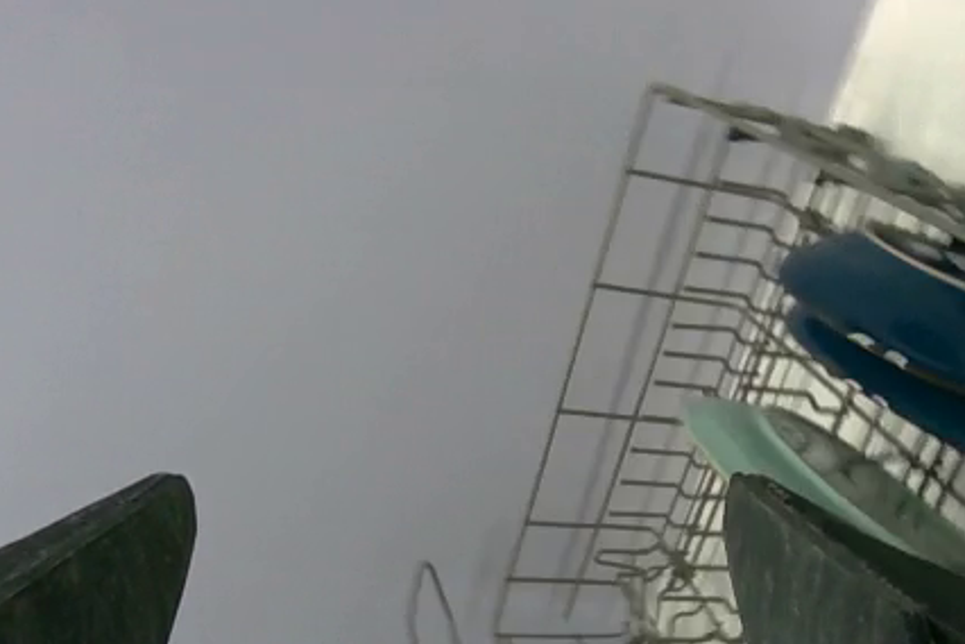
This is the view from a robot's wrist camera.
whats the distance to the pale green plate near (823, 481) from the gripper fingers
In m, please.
Looks like 0.273 m.
